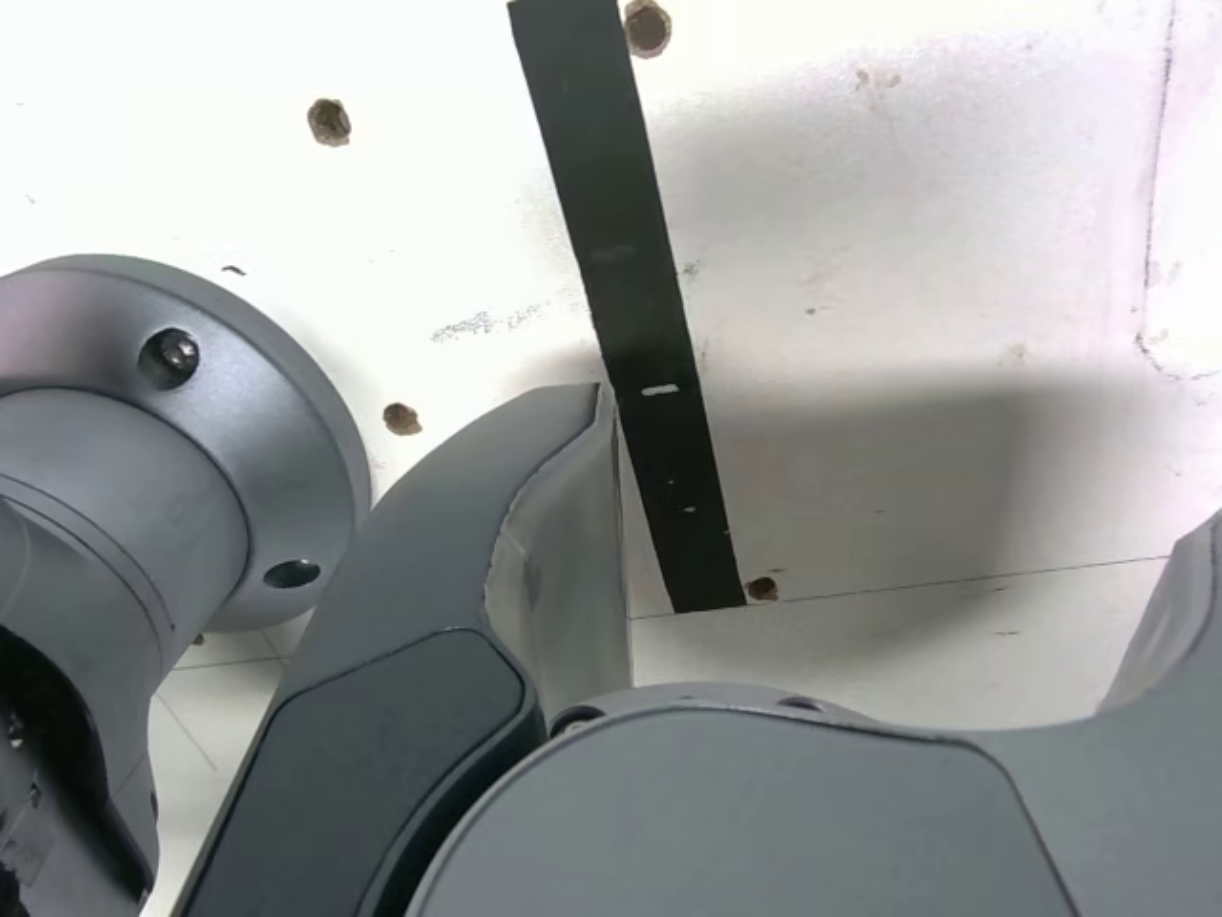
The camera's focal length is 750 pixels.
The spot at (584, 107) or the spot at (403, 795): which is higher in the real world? The spot at (403, 795)
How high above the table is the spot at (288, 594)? 1.7 cm
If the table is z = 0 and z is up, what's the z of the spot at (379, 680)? 10.7 cm
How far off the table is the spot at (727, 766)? 11.8 cm
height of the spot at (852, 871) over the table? 12.6 cm
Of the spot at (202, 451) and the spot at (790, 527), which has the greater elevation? The spot at (202, 451)
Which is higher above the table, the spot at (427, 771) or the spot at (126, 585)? The spot at (427, 771)
